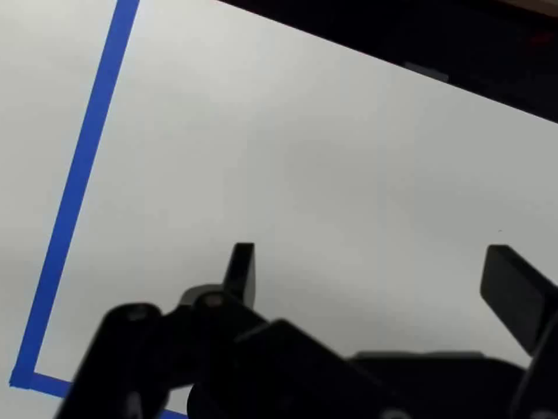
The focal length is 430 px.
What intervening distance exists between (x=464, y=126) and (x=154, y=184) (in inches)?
14.81

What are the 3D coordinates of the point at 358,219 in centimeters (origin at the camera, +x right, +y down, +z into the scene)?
(9.8, 1.3, 52.1)

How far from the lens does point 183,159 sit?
0.507 meters

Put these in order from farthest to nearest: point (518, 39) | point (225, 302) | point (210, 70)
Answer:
point (518, 39) → point (210, 70) → point (225, 302)

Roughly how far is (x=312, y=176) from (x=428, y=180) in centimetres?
14.2

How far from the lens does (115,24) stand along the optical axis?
19.10 inches

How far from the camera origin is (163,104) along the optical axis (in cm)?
49.8

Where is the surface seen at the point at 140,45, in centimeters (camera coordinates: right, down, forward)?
(-15.7, -18.6, 48.8)

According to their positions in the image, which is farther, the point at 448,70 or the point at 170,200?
the point at 448,70

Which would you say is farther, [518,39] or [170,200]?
[518,39]

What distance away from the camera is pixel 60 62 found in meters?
0.491

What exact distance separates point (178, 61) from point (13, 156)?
223 mm

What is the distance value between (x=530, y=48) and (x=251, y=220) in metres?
1.456

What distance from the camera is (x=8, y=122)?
500 mm

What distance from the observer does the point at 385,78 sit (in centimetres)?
49.7

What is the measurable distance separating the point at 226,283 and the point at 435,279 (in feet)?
1.519

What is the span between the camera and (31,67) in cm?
49.1

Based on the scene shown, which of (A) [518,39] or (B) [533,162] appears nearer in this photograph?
(B) [533,162]

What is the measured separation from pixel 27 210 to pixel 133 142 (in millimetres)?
152

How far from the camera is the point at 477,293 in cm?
53.7

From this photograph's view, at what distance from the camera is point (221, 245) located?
52.3cm

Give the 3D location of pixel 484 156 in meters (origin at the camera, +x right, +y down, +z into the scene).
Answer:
(0.249, -0.064, 0.512)

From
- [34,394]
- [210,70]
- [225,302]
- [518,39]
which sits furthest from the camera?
[518,39]
